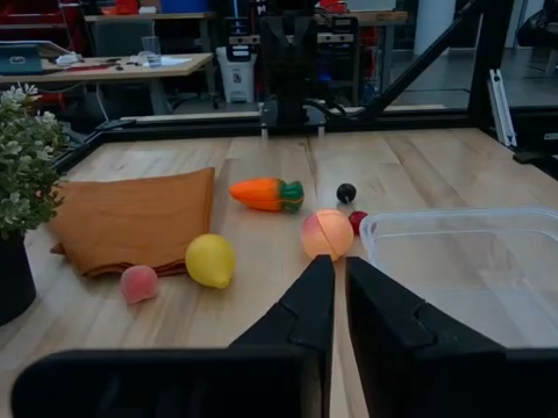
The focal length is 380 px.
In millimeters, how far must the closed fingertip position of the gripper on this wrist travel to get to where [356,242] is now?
288

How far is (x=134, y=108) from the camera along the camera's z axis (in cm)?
260.3

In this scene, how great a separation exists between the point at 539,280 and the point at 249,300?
261mm

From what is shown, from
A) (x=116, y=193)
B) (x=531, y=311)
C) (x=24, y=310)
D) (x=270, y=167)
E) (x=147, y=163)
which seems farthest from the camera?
(x=147, y=163)

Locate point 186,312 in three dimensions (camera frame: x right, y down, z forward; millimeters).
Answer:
(-77, 87, 319)

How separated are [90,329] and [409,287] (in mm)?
269

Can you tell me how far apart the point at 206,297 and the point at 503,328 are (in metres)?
0.24

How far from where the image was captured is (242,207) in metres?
0.48

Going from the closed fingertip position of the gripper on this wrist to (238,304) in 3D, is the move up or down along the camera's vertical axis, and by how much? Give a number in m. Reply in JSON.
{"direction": "down", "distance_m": 0.061}

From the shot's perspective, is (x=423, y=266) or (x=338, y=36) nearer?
(x=423, y=266)

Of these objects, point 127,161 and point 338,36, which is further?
point 127,161

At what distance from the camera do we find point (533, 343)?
0.26 metres

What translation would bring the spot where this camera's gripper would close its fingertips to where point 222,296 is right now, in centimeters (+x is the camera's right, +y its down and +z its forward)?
(-6.7, 5.7, 22.4)

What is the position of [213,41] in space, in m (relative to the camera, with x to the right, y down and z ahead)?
(-0.830, -2.143, 4.879)

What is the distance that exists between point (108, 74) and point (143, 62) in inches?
15.02

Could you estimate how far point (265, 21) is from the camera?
0.50 m

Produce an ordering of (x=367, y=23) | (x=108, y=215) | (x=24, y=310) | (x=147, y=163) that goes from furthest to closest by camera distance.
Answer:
(x=367, y=23), (x=147, y=163), (x=108, y=215), (x=24, y=310)

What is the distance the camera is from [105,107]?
2.58 meters

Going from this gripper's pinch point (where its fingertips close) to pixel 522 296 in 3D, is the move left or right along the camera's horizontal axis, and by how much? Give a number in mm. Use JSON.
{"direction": "right", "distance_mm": 190}

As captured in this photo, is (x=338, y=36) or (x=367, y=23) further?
(x=367, y=23)

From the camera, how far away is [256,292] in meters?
0.34

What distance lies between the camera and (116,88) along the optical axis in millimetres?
2528

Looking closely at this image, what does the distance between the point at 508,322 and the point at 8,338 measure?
1.296ft

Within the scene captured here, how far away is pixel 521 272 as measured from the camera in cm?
33.2

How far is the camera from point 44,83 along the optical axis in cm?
216.9

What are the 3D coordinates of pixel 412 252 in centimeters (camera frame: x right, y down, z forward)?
(13.4, 4.4, 37.0)

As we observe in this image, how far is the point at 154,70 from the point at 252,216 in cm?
197.9
